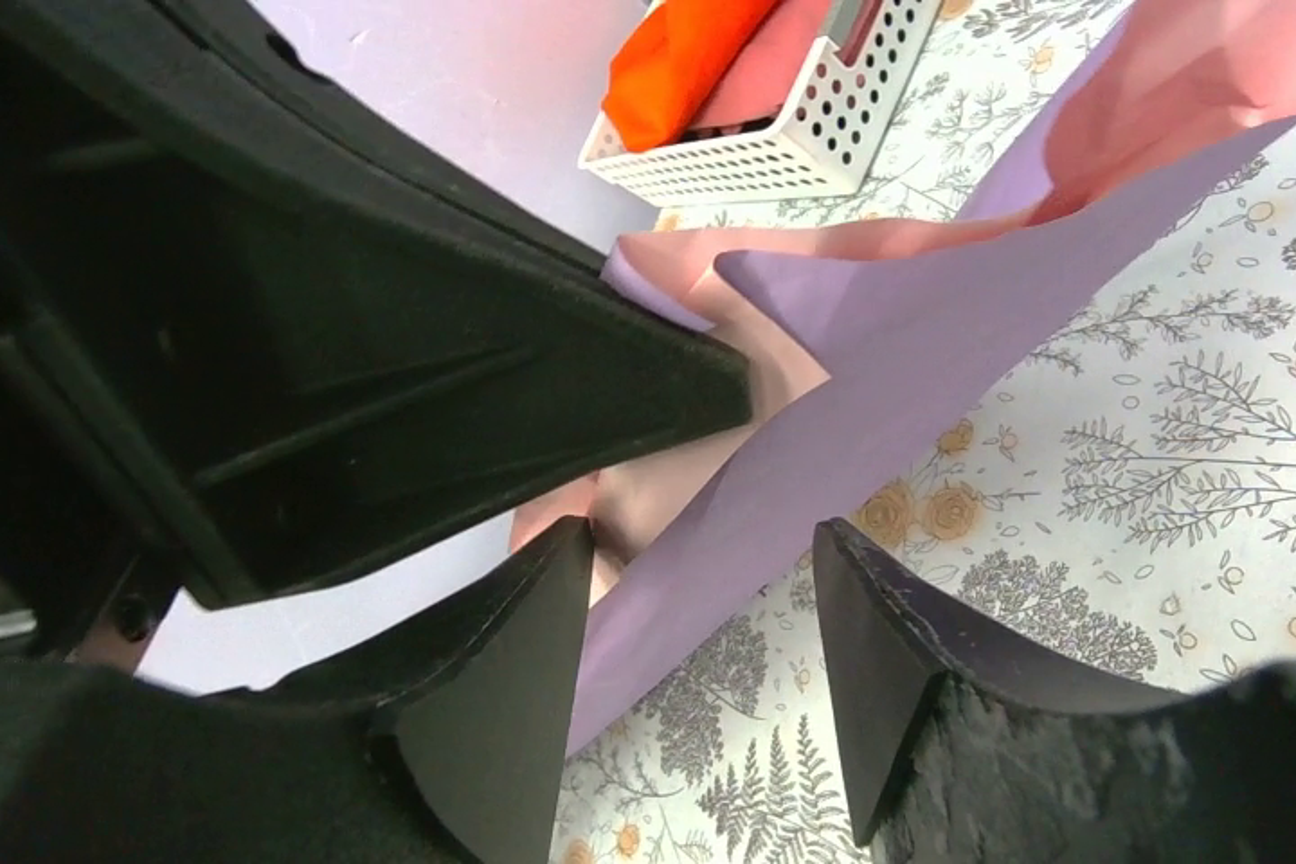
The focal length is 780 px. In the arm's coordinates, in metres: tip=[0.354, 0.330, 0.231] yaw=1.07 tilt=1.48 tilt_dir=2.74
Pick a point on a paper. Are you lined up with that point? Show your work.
Paper: at (848, 301)
Spot straight below the gripper: (701, 536)
Offset right in the picture ≈ 0.048 m
Offset up in the picture ≈ 0.021 m
Picture right, in the arm's axes = (cos(yaw), sin(yaw)) = (cos(1.07), sin(1.07)) = (0.480, 0.877)
Picture up, in the arm's axes = (-sin(yaw), cos(yaw)) = (-0.877, 0.480)
Move = offset right × picture right + offset up × picture up = 0.048 × (0.480, 0.877) + 0.021 × (-0.877, 0.480) = (0.005, 0.052) m
Goal = tip + move = (0.354, 0.330) + (0.005, 0.052) = (0.359, 0.382) m
Distance to move = √(0.005² + 0.052²) = 0.052 m
Lined up (within 0.02 m)? 0.052 ≥ 0.02, so no
